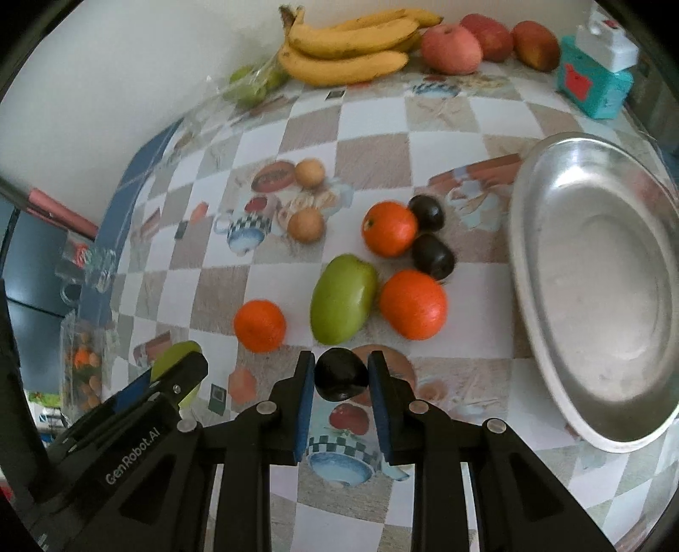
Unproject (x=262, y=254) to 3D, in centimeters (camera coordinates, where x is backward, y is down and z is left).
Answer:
(-20.8, -3.1, 6.3)

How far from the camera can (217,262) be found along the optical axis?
0.226 meters

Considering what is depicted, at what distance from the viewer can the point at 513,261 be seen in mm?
114

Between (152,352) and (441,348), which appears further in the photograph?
(152,352)

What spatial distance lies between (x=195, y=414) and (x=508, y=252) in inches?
11.17

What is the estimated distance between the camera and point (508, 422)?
11.8 cm

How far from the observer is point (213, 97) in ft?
0.832

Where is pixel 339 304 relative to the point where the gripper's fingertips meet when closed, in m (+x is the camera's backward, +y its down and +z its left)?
(-0.013, -0.030, 0.001)

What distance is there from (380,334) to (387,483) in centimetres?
9.9

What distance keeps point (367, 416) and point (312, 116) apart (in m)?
0.284

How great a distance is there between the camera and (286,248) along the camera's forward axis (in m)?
0.202

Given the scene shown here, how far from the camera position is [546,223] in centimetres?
13.5

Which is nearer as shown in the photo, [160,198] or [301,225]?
[301,225]

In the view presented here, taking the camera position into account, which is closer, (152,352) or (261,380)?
(261,380)

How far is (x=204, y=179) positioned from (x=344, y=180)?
7.60 inches

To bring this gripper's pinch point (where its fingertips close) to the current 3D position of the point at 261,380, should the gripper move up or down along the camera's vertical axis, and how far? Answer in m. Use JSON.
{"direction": "down", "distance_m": 0.029}

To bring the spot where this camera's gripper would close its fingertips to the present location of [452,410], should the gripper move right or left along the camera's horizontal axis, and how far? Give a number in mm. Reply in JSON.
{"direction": "right", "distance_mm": 67}

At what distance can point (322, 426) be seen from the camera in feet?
0.509

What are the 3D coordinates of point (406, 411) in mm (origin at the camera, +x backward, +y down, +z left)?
(-74, 38, -21)

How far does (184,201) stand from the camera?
278 mm

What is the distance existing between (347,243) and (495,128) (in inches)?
6.75

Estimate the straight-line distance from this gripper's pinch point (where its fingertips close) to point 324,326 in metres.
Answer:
0.026

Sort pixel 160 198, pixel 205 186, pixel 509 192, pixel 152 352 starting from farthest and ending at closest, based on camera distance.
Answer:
pixel 160 198 > pixel 205 186 > pixel 152 352 > pixel 509 192

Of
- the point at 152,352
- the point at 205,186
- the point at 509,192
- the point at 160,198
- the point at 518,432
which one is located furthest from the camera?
the point at 160,198

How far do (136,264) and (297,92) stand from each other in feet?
1.073

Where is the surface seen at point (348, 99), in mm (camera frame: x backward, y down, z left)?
(-227, -209, -11)

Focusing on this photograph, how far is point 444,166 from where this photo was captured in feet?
0.568
